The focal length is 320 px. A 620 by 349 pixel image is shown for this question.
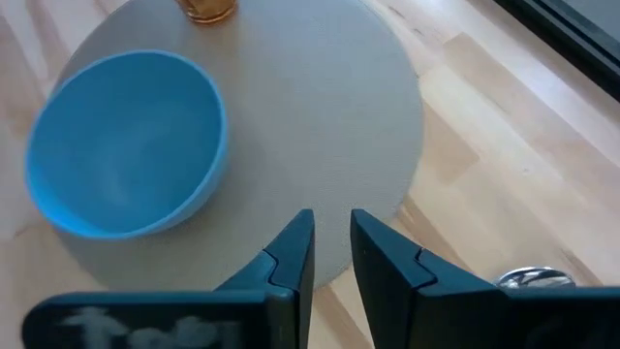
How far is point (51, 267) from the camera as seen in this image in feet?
0.905

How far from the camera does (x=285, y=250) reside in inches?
2.93

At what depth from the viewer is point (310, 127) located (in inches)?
11.92

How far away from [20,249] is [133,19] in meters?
0.263

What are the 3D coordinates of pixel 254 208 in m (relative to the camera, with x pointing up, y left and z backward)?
(-0.031, 0.048, -0.281)

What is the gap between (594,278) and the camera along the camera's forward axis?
0.248 meters

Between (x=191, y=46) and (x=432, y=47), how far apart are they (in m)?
0.256

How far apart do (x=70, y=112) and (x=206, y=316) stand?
0.948ft

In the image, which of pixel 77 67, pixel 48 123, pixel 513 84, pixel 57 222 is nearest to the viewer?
pixel 57 222

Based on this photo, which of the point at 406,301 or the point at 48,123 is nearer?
the point at 406,301

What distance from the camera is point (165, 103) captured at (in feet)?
0.922

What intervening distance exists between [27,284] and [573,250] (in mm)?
463

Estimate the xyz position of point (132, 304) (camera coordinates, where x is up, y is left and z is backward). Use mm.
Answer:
(-14, 19, -34)

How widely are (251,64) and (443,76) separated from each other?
0.195 meters

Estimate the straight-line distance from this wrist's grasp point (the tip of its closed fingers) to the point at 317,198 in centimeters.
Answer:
17.2

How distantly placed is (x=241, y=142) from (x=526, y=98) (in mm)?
276

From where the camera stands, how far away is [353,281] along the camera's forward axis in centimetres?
25.8

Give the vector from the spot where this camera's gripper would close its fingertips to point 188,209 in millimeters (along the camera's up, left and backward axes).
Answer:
(-7, 94, -110)

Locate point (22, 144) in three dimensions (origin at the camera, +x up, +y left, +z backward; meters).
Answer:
(0.029, 0.288, -0.316)

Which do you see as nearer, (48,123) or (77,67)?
(48,123)

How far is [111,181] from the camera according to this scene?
27.4 cm

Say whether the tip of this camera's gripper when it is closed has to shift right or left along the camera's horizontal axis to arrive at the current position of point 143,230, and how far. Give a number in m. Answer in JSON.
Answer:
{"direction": "left", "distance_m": 0.118}

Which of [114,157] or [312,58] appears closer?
[114,157]

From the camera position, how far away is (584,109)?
0.960 ft

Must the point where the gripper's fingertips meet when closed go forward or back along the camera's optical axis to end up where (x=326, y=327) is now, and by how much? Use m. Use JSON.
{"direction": "forward", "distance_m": 0.140}

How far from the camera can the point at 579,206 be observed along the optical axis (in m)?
0.266

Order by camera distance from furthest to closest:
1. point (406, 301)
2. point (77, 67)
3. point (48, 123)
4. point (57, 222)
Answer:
point (77, 67) > point (48, 123) > point (57, 222) > point (406, 301)
